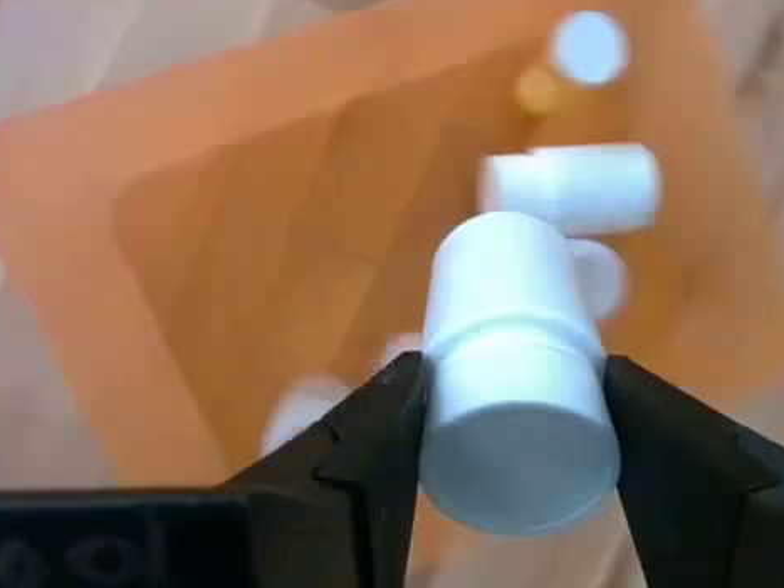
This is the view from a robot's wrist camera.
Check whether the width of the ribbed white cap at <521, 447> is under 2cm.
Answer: Nope
